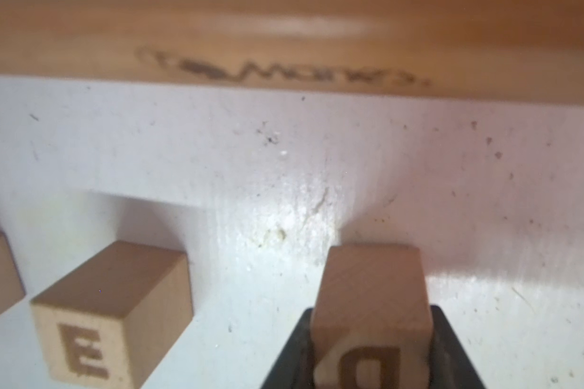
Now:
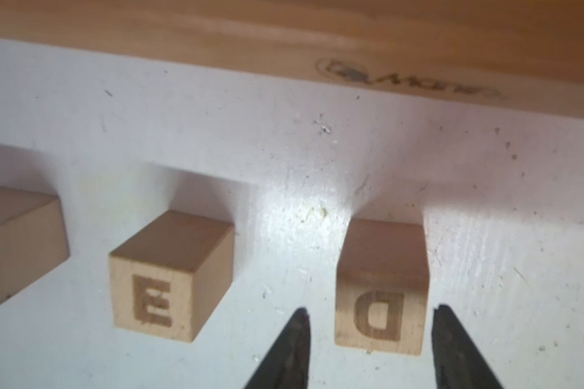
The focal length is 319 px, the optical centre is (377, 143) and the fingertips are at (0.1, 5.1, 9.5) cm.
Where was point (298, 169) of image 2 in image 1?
[247, 187]
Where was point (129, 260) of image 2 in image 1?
[52, 308]
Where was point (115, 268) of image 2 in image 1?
[38, 316]
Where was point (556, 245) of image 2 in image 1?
[561, 258]
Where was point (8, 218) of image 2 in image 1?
out of view
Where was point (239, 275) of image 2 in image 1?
[200, 308]
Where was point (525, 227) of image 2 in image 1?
[521, 239]
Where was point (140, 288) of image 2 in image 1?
[68, 338]
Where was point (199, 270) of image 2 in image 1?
[132, 315]
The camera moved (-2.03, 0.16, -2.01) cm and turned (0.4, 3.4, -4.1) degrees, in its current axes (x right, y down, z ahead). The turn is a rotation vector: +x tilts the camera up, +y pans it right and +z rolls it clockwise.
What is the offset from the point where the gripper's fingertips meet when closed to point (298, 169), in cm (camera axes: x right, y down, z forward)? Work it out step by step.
Match in image 1: (247, 187)
Lens distortion: small
With the camera's turn undone = (247, 187) rotated by (-0.4, -3.4, 4.1) degrees = (221, 180)
Shift in x = 221 - 298 = -77 px
Pixels from centre = 221 - 377 = -156 px
Depth = (focal length · move right - pixels from centre · move ahead) / shift = (319 · (-2.03) - (-156) · (-2.01)) / (-77) = (-647.57 - 313.56) / (-77) = -961.13 / (-77) = 12.5 cm
Right of the camera = (x - centre x) · depth / focal length = (298 - 377) · 12.5 / 319 = -3.1 cm
Down from the camera = (y - centre y) · depth / focal length = (169 - 143) · 12.5 / 319 = 1.0 cm
From the fingertips = (right, down, depth) - fingertips = (-3.1, 1.0, 12.5) - (0.1, 5.1, 9.5) = (-3.2, -4.1, 3.0) cm
Between the fingers? no
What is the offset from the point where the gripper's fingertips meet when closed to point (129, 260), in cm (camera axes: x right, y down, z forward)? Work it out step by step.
Match in image 1: (52, 308)
Lens distortion: small
With the camera's turn undone = (52, 308) rotated by (-0.4, -3.4, 4.1) degrees = (-3, 296)
Shift in x = -3 - 129 = -132 px
Pixels from centre = -3 - 377 = -380 px
Depth = (focal length · move right - pixels from centre · move ahead) / shift = (319 · (-2.03) - (-380) · (-2.01)) / (-132) = (-647.57 - 763.8) / (-132) = -1411.37 / (-132) = 10.7 cm
Right of the camera ≈ -8.3 cm
Down from the camera ≈ 3.7 cm
From the fingertips = (right, down, depth) - fingertips = (-8.3, 3.7, 10.7) - (0.1, 5.1, 9.5) = (-8.4, -1.4, 1.2) cm
Between the fingers? no
